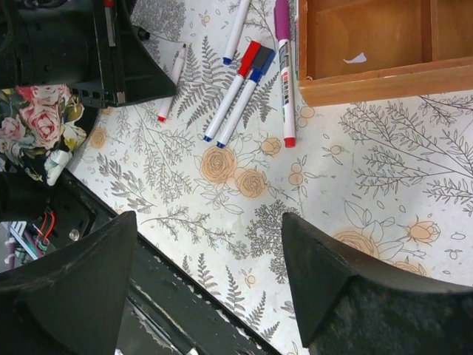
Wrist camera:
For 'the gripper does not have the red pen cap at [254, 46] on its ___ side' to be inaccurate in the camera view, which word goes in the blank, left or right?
Right
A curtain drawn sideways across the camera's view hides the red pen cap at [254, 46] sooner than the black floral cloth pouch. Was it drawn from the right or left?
Right
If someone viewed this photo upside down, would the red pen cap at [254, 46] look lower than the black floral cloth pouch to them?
Yes
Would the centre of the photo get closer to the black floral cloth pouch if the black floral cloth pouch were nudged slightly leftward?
No
